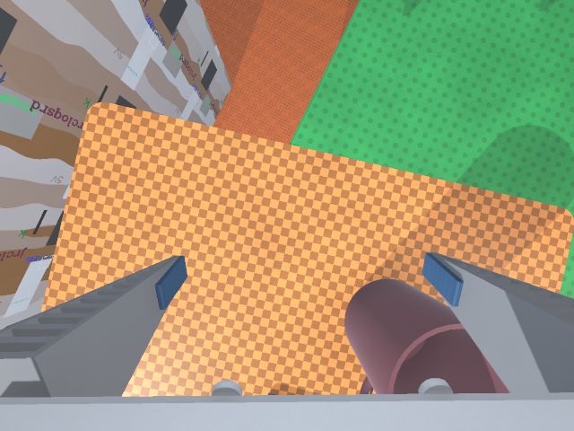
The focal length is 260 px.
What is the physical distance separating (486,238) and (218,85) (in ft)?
2.747

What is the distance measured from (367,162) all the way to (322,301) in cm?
14.5

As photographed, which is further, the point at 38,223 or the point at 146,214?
the point at 38,223

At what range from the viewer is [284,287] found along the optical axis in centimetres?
25.2

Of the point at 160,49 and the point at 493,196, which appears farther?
the point at 160,49

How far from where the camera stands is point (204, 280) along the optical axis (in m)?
0.251

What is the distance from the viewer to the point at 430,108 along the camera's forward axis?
0.254 meters

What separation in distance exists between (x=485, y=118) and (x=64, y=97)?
55.3 cm

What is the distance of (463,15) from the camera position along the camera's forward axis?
254mm

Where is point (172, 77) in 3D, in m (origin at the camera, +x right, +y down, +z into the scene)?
(-0.267, -0.321, 0.596)

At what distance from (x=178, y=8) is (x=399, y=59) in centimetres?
49.6

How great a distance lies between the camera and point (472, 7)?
0.255 metres

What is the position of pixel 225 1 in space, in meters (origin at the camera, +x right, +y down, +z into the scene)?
(-0.223, -0.778, 0.928)

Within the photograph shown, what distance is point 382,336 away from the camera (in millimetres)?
174

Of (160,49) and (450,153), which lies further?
(160,49)

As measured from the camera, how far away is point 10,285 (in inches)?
17.46

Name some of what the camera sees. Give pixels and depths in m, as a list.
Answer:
- mug (401, 326): 0.166 m

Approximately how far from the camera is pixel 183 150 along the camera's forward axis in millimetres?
250
